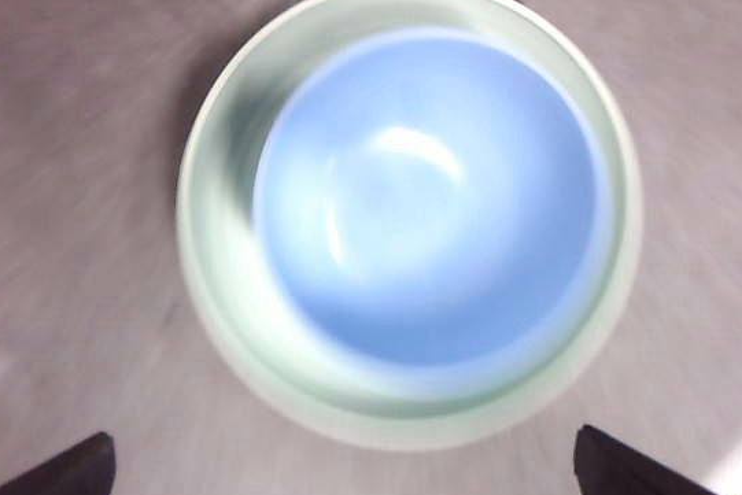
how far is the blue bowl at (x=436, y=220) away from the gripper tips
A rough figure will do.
Around 7 in, I'd say.
